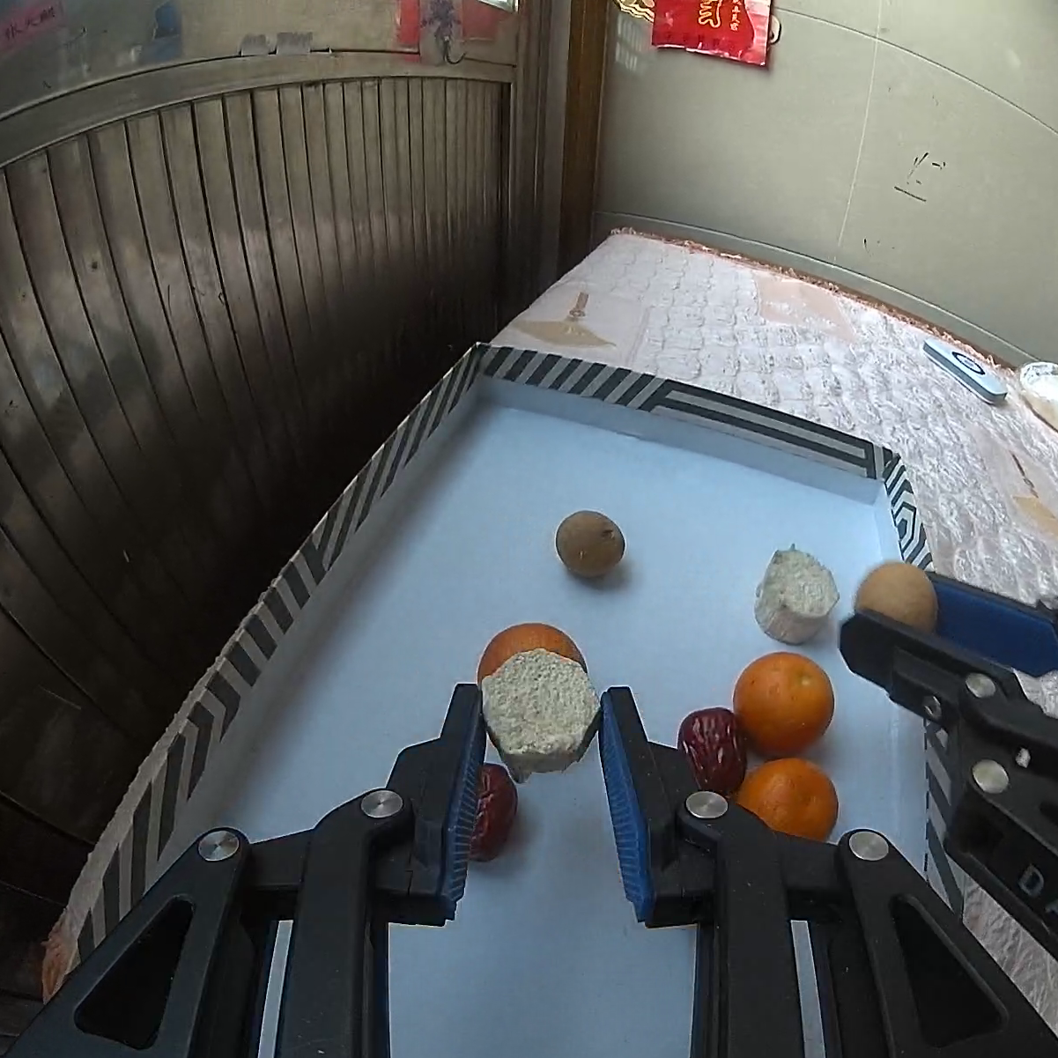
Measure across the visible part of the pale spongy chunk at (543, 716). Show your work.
True size: about 2.8 cm
Opposite edges: (515, 654), (567, 767)
Apparent size = sqrt((567 - 515)^2 + (767 - 654)^2) = 124 px
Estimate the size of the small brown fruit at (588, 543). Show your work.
True size: about 2.5 cm
Opposite edges: (564, 519), (612, 567)
Apparent size = sqrt((612 - 564)^2 + (567 - 519)^2) = 68 px
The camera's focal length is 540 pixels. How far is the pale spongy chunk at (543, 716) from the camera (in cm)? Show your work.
Distance = focal length * true size / apparent size = 540 * 2.8 / 124 = 12.2 cm
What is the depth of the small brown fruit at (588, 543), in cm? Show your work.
Distance = focal length * true size / apparent size = 540 * 2.5 / 68 = 19.9 cm
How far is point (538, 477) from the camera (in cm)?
24.5
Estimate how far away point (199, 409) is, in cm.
25.1
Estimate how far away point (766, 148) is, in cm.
53.5
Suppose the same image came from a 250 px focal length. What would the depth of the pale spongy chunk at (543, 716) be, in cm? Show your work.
Distance = focal length * true size / apparent size = 250 * 2.8 / 124 = 5.6 cm
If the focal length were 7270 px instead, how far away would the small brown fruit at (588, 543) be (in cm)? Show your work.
Distance = focal length * true size / apparent size = 7270 * 2.5 / 68 = 267.3 cm
